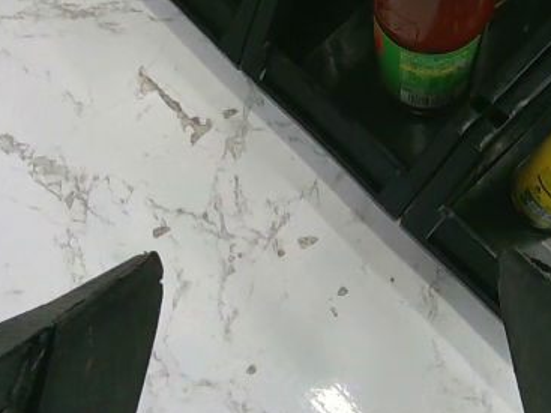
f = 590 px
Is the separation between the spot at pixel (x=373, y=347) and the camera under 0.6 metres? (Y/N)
Y
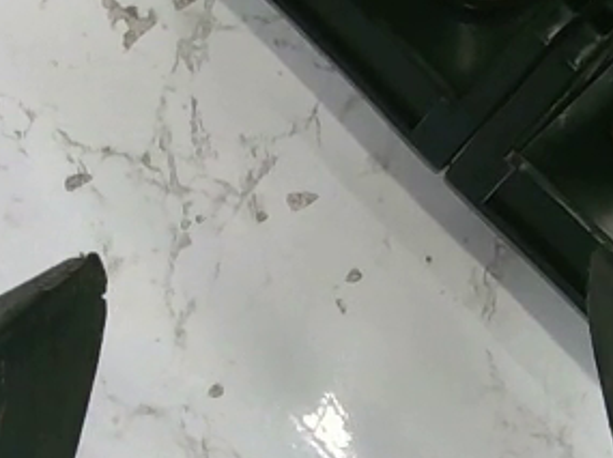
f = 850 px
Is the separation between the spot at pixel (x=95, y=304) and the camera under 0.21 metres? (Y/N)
Y
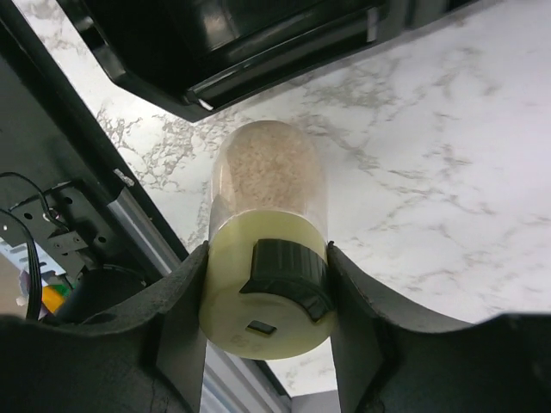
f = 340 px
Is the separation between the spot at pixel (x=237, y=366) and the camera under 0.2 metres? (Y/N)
N
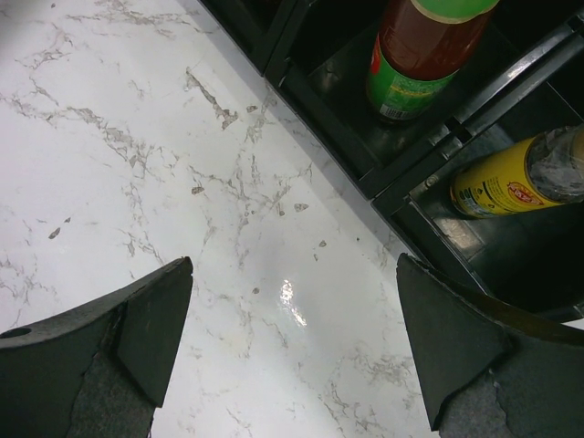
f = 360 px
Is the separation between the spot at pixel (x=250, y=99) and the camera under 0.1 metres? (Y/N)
N
